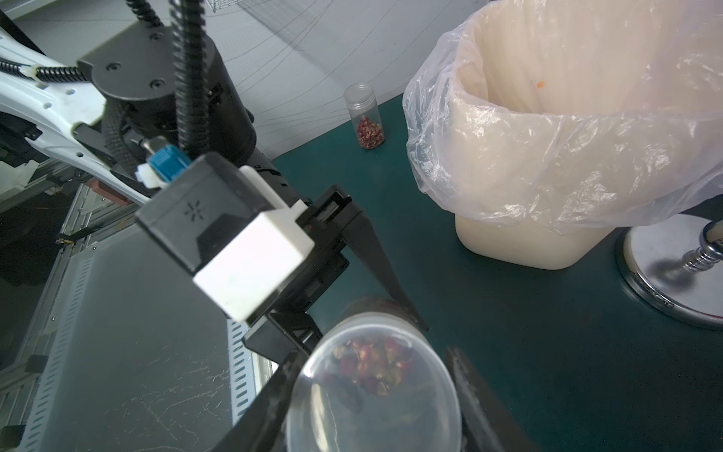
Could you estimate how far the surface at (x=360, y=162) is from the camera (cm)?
60.7cm.
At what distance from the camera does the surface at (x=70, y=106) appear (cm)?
The surface at (x=70, y=106) sits about 20.8cm away.
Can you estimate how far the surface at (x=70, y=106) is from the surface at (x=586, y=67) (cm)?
Just about 53.6cm.
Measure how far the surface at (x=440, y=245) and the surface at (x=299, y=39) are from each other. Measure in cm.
It comes to 50.5cm.
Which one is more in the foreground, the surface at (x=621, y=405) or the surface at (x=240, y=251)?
The closer one is the surface at (x=240, y=251).
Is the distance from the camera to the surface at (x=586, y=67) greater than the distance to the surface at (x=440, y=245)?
no
